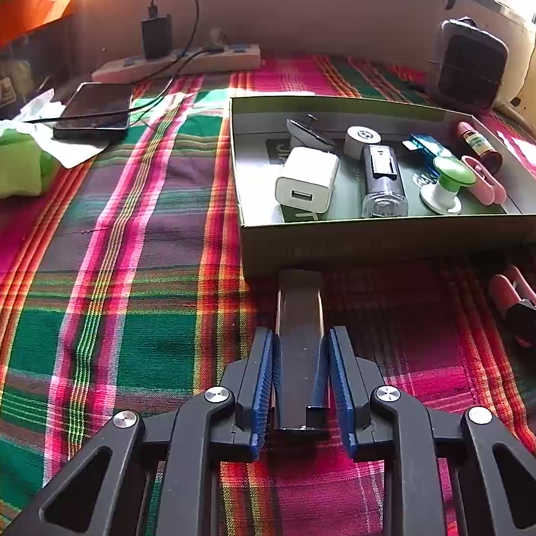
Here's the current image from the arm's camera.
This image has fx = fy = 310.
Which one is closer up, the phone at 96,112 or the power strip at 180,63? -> phone
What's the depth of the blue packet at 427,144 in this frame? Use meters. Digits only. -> 0.232
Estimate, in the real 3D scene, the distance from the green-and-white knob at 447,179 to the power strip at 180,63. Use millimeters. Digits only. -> 379
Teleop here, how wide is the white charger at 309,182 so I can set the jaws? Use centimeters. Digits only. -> 3.1
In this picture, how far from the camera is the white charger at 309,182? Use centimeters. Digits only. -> 17.0
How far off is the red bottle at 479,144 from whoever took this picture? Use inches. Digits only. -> 8.9
